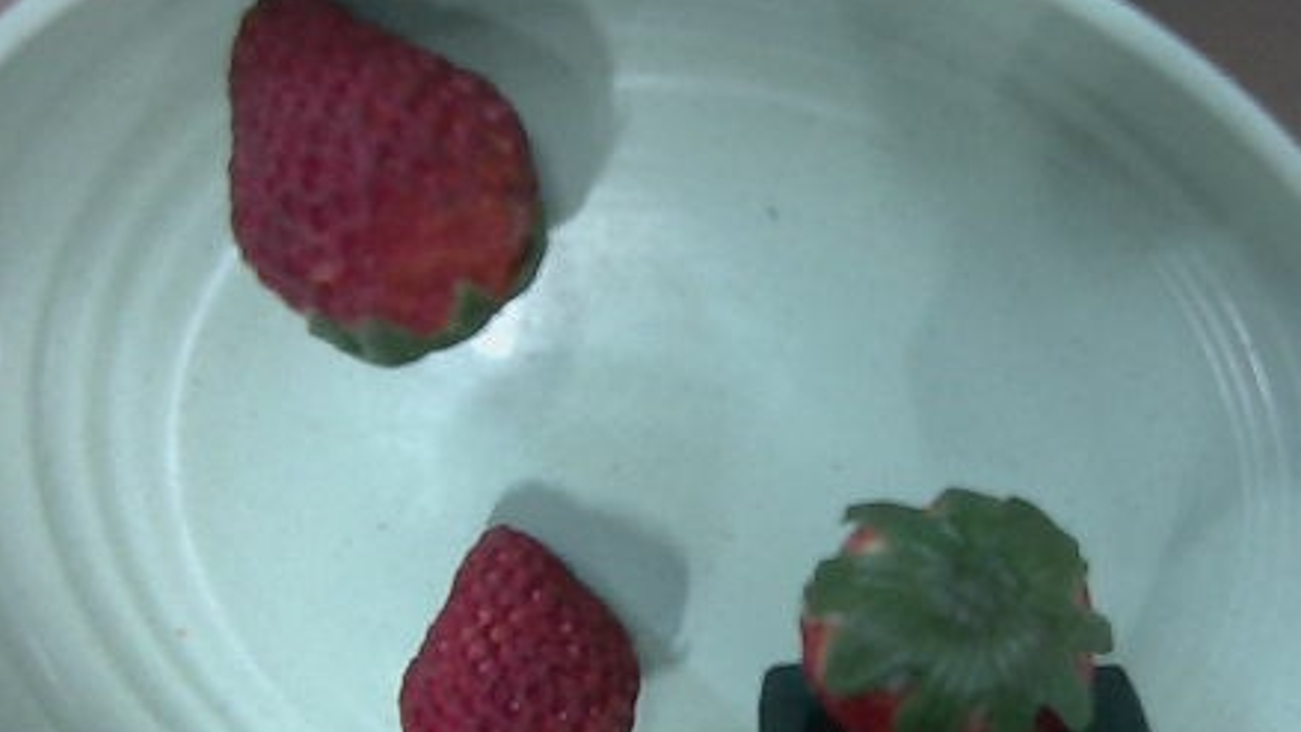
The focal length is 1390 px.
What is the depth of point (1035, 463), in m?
0.175
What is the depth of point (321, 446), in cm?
17.9
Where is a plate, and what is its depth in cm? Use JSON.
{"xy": [1124, 294], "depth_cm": 15.7}
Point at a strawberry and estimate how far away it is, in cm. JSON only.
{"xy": [952, 677], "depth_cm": 12.9}
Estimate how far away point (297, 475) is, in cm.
18.2
